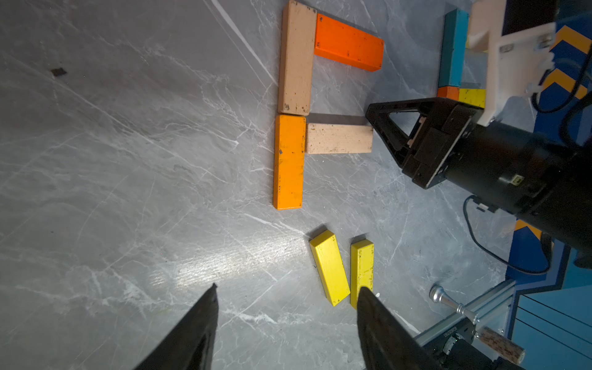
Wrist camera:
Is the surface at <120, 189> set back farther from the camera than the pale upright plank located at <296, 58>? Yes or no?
No.

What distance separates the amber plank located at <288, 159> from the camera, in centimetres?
20.4

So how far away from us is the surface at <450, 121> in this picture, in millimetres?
170

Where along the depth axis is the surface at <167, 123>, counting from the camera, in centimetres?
16.9

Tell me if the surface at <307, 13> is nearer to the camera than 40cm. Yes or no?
Yes.

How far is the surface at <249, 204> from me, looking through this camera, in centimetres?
20.9

